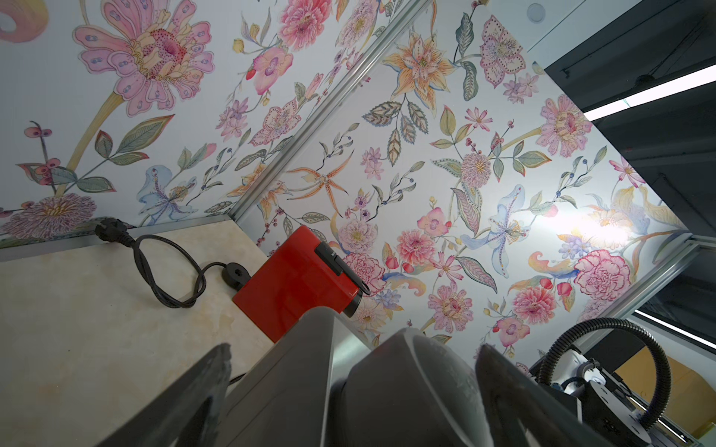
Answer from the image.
lateral move to align with the red coffee machine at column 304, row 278 (mm): left by 103
the red coffee machine z distance from camera (mm): 514
